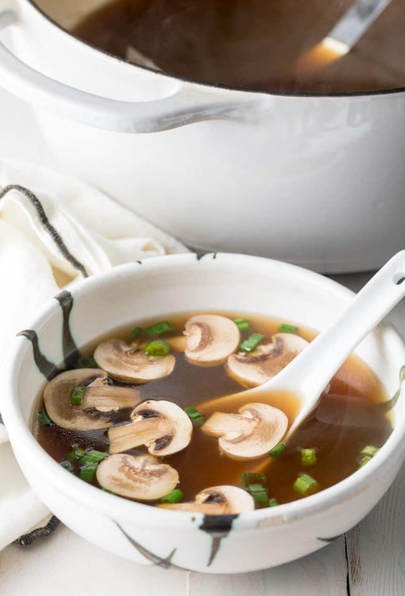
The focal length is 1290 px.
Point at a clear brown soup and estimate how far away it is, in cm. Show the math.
Position in the image: (204, 455)
Edge pixels: (37, 420), (390, 423)
Apparent size = √((390 - 37)² + (423 - 420)²) = 353 px
Physical size ≈ 13.6 cm
Distance = focal length × physical size / apparent size = 1290 × 13.6 / 353 = 49.7 cm
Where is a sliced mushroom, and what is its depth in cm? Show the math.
Position in the image: (91, 402)
Edge pixels: (43, 400), (139, 399)
Apparent size = √((139 - 43)² + (400 - 399)²) = 96 px
Physical size ≈ 3.8 cm
Distance = focal length × physical size / apparent size = 1290 × 3.8 / 96 = 51.1 cm
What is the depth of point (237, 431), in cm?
49.2
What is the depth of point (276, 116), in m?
0.535
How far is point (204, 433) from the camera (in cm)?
49.3
